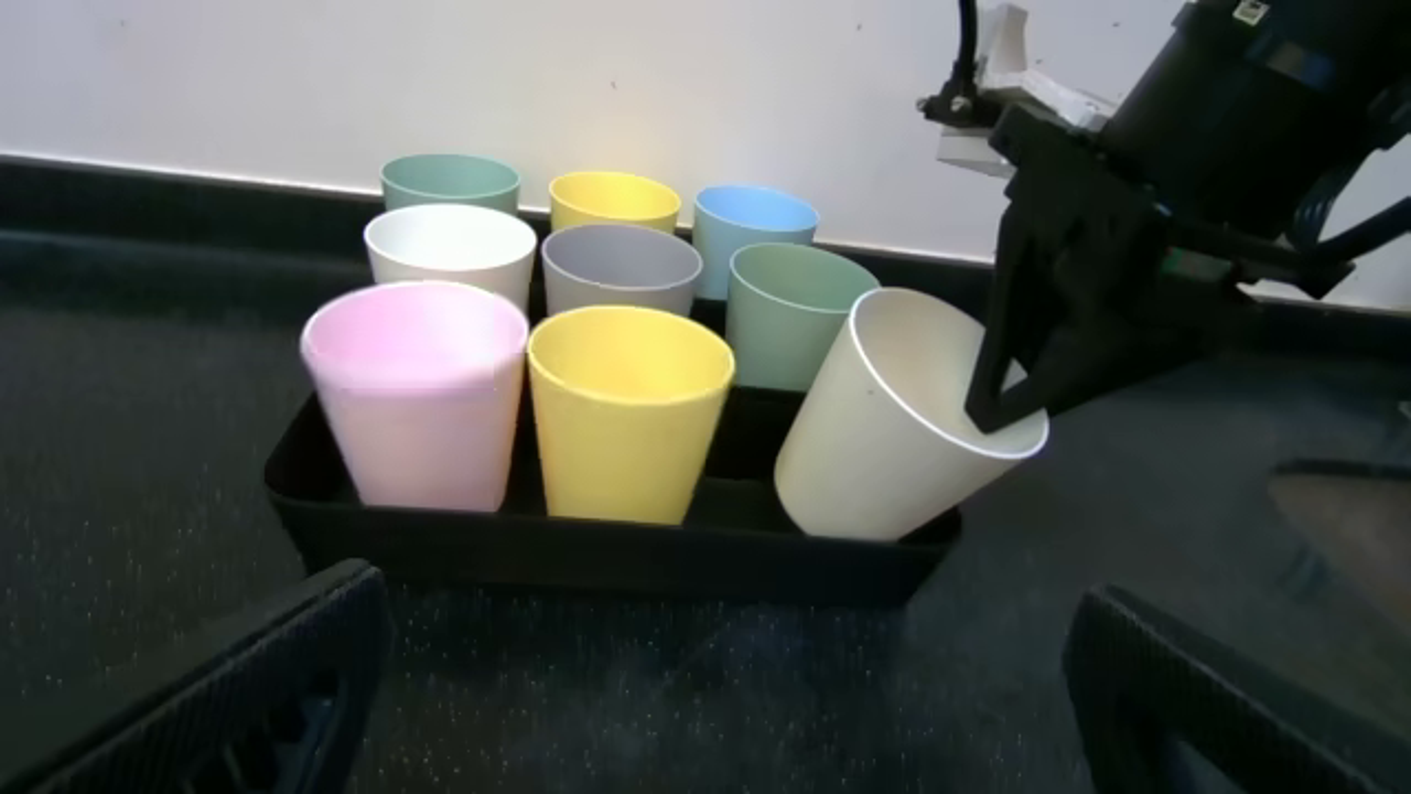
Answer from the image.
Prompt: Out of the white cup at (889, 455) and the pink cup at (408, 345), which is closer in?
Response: The white cup.

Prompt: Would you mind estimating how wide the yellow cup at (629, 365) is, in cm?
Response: 6.4 cm.

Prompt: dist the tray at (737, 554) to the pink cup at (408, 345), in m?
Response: 0.151 m.

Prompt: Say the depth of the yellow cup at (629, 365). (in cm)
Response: 29.2 cm.

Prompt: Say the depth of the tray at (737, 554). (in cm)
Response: 26.9 cm.

